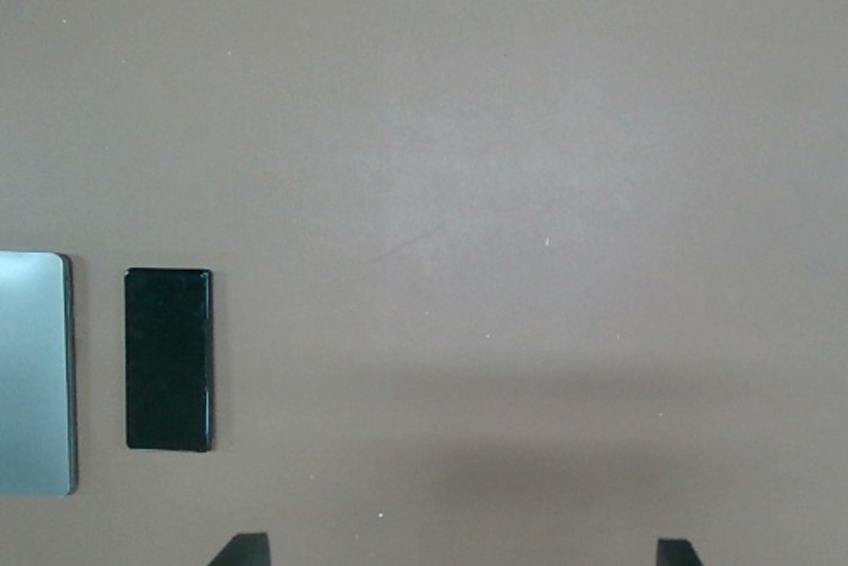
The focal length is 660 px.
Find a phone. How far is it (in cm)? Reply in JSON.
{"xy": [168, 302], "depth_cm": 55.0}
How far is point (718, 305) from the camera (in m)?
0.553
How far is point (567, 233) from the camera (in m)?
0.549
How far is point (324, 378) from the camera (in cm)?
56.2
